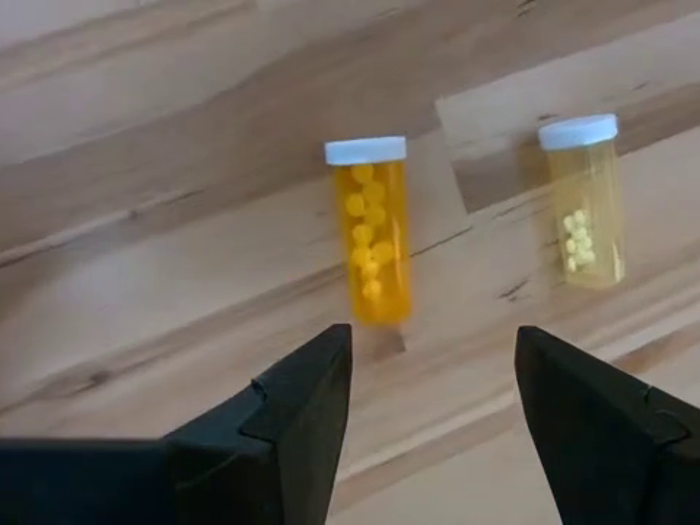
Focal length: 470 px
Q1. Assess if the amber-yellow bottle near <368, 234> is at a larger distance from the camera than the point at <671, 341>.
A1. no

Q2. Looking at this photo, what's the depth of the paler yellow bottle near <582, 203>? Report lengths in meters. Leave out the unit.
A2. 0.178

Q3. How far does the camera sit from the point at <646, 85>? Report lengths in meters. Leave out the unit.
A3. 0.174

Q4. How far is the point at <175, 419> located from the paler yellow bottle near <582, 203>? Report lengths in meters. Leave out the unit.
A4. 0.177

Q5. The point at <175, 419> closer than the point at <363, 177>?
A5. no

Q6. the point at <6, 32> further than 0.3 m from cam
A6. no

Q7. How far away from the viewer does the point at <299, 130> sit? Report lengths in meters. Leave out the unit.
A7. 0.164

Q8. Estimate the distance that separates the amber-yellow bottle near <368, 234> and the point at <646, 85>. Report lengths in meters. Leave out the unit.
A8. 0.126

